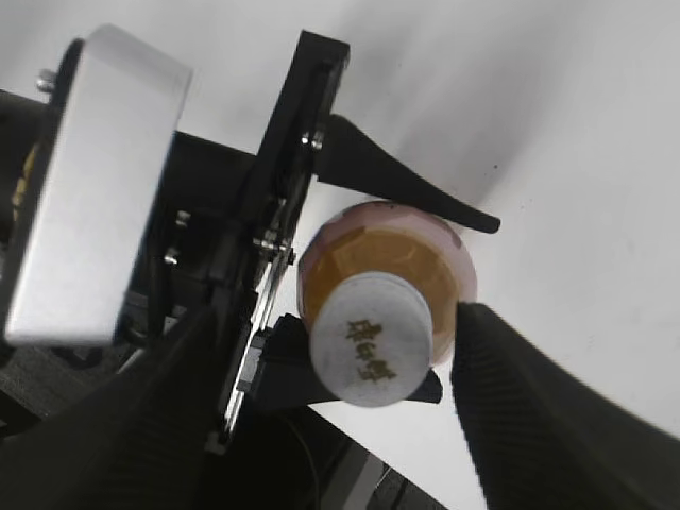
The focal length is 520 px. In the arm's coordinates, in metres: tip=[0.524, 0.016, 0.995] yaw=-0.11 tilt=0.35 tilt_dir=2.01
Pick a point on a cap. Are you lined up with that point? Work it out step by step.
Cap: at (369, 338)
Where the gripper would land: (340, 340)
Gap right in the picture ≈ 0.007 m
Gap up in the picture ≈ 0.001 m
Picture right, in the arm's axes = (cos(yaw), sin(yaw)) = (cos(-0.11), sin(-0.11)) = (0.994, -0.110)
Picture up, in the arm's axes = (-sin(yaw), cos(yaw)) = (0.110, 0.994)
Move = gap right × picture right + gap up × picture up = 0.007 × (0.994, -0.110) + 0.001 × (0.110, 0.994) = (0.007, 0.000) m
New position = tip + move = (0.524, 0.016) + (0.007, 0.000) = (0.531, 0.016) m
Distance to move = √(0.007² + 0.000²) = 0.007 m
Lined up (within 0.02 m)? 0.007 < 0.02, so yes
